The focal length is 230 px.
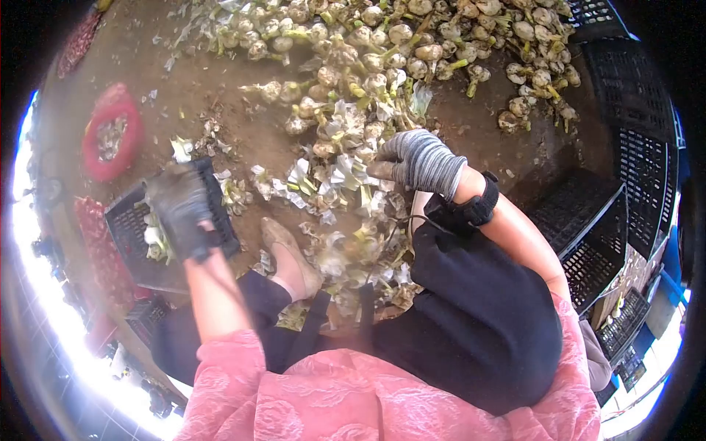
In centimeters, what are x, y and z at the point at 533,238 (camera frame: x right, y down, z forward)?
(21.8, 0.7, 20.6)

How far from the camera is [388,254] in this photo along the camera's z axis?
546 mm

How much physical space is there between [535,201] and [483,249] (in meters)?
0.405

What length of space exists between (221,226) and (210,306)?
0.345 m

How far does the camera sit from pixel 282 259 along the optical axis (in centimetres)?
51.7

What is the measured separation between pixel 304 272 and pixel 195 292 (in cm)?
29.6

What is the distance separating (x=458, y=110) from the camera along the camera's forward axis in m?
0.402

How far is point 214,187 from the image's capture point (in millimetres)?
511

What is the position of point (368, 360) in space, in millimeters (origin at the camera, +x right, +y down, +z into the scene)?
(18, 136, 213)

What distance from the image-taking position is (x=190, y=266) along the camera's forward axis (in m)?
0.254

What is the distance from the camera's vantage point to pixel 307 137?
47.1 cm

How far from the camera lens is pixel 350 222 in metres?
0.553

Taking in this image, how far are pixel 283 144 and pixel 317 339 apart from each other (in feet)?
1.372

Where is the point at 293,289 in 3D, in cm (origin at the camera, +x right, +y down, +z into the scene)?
(-13.2, 13.0, 49.8)

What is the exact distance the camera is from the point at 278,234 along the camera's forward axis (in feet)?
1.740

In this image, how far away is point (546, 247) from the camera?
0.204m

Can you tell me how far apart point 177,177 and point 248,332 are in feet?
0.906

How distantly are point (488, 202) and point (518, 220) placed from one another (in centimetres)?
5.3
